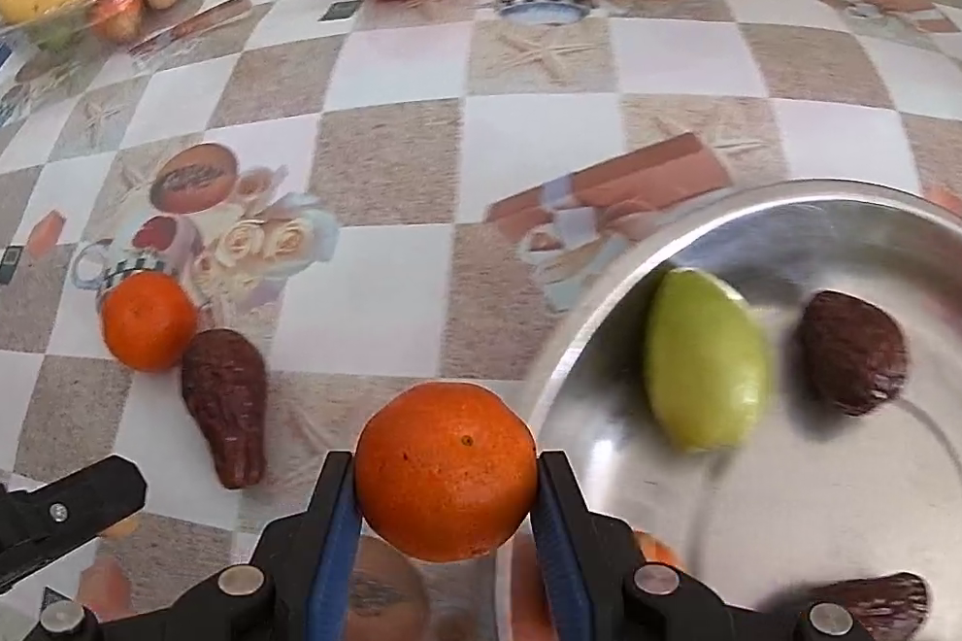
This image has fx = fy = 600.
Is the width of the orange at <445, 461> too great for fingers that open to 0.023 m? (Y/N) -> Y
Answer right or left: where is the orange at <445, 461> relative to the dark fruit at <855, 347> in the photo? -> left
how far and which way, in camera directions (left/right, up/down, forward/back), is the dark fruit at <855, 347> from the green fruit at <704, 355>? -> 0.054 m to the right / 0.001 m up / 0.001 m back
